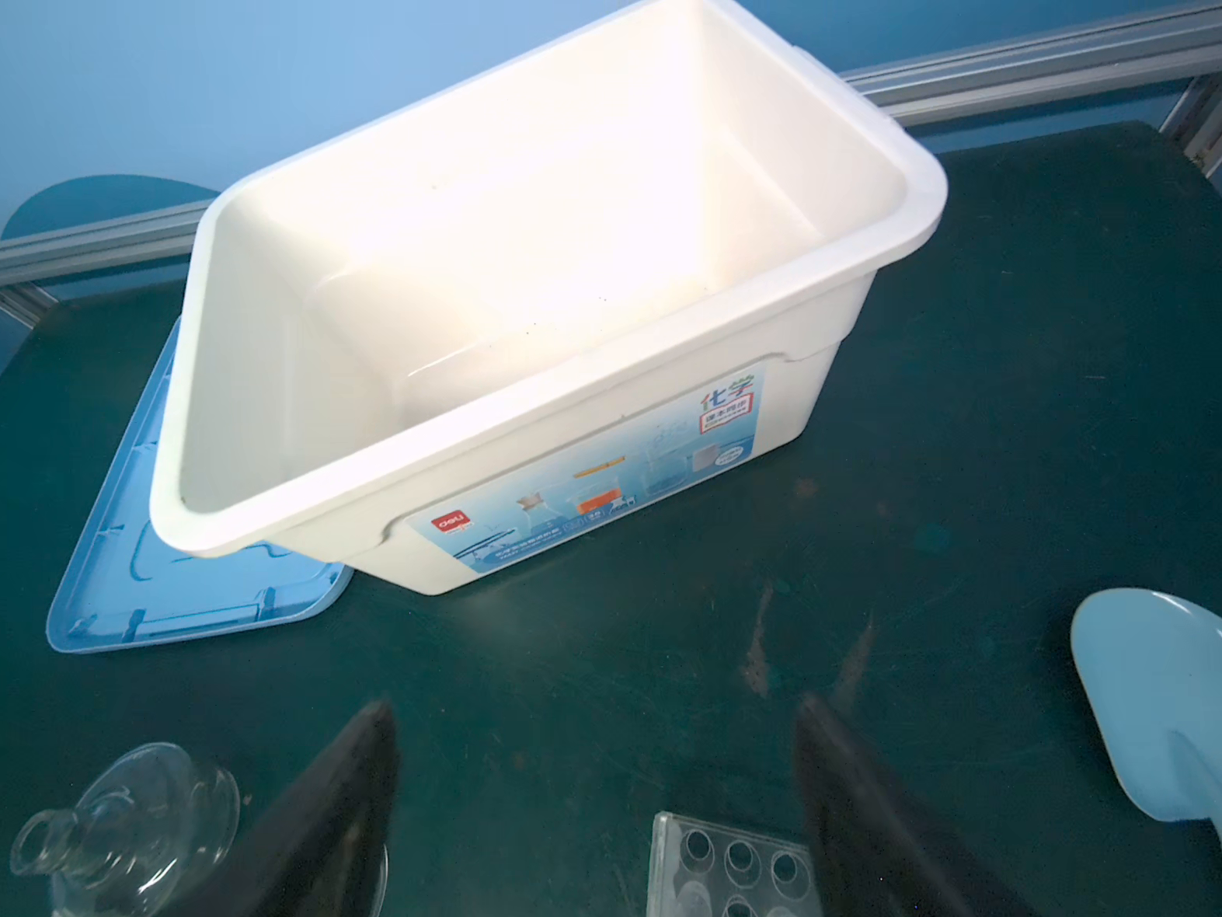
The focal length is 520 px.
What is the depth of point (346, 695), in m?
0.323
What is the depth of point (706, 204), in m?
0.366
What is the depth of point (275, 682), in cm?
33.8
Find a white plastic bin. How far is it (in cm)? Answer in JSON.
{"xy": [524, 305], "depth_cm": 41.5}
